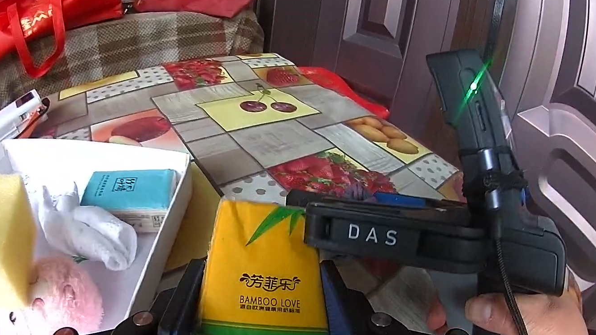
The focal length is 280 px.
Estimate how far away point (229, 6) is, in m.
0.55
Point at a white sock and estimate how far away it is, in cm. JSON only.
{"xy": [93, 231], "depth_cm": 14.2}
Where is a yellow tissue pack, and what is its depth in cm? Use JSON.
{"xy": [264, 271], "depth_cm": 10.5}
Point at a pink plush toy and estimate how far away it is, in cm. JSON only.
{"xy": [62, 298], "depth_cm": 10.3}
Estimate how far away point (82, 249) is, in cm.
13.9
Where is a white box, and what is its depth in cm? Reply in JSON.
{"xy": [170, 222], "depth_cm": 16.8}
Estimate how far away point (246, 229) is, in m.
0.12
